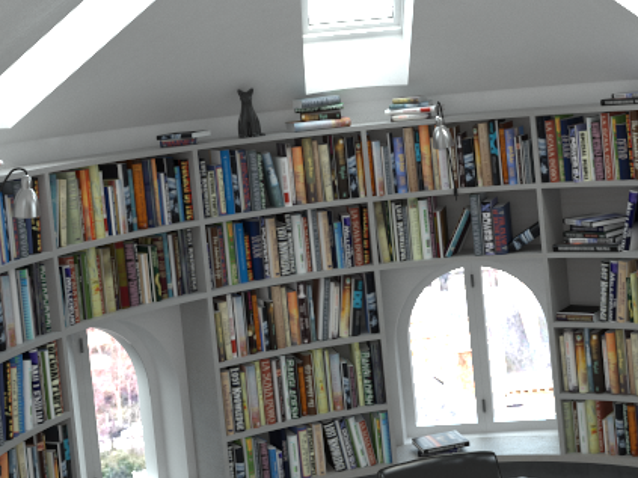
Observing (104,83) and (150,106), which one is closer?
(104,83)

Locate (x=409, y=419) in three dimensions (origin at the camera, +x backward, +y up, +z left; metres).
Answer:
(-8.01, -1.06, -0.54)

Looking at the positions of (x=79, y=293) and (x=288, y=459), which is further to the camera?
(x=288, y=459)

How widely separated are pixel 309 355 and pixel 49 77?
211 centimetres

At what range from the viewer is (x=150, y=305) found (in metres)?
6.94

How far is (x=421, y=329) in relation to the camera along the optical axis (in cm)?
3173

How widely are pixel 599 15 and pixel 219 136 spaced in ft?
7.31

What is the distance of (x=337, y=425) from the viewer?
7512 millimetres

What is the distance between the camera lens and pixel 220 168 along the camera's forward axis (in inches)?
282

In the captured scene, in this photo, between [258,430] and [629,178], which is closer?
[629,178]

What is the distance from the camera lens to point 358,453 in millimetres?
7539

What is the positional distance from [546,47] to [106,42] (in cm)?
230

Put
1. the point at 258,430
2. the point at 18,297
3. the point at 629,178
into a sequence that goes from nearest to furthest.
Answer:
1. the point at 18,297
2. the point at 629,178
3. the point at 258,430

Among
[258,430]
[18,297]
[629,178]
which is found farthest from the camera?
[258,430]

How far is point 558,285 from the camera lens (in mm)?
7327

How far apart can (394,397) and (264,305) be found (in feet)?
3.41

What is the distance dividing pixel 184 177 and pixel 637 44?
2.45m

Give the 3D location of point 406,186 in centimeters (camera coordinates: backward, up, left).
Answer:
(-736, 29, -48)

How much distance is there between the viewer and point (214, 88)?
7.16 m

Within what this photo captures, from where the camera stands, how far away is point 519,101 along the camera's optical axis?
293 inches

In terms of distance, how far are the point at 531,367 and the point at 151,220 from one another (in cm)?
2628

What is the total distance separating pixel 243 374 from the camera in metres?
7.31

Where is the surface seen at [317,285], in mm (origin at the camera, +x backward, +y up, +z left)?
(-7496, -254, 4)
